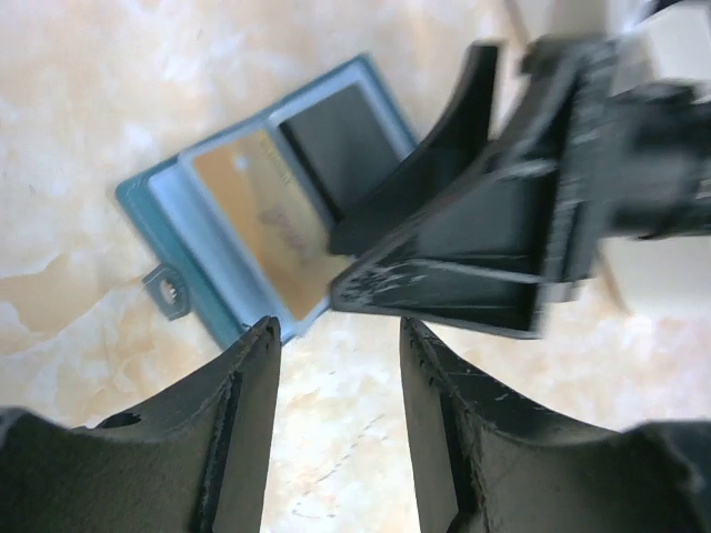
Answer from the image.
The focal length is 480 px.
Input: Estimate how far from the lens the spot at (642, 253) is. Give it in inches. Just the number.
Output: 14.4
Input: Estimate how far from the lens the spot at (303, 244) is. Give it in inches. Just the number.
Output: 9.5
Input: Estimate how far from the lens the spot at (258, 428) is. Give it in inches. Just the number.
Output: 4.1
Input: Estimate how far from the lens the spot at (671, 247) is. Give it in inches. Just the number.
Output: 13.6
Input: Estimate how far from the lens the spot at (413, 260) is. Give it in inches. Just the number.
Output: 7.2
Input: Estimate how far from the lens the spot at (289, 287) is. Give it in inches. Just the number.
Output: 9.1
